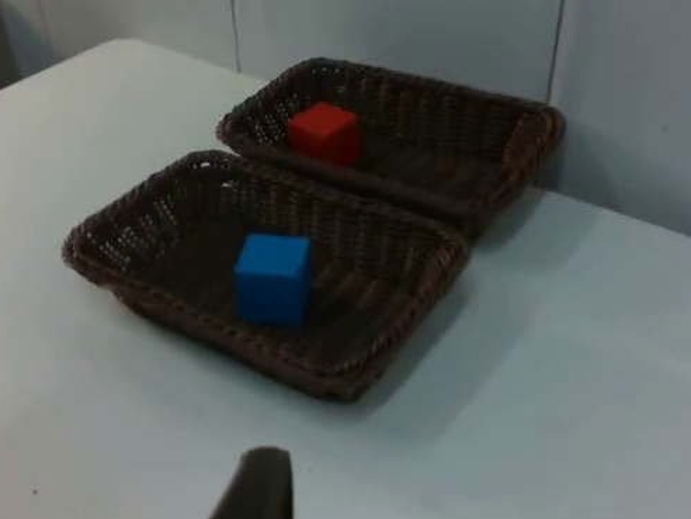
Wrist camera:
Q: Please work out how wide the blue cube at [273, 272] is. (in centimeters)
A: It's about 6.1 centimeters across.
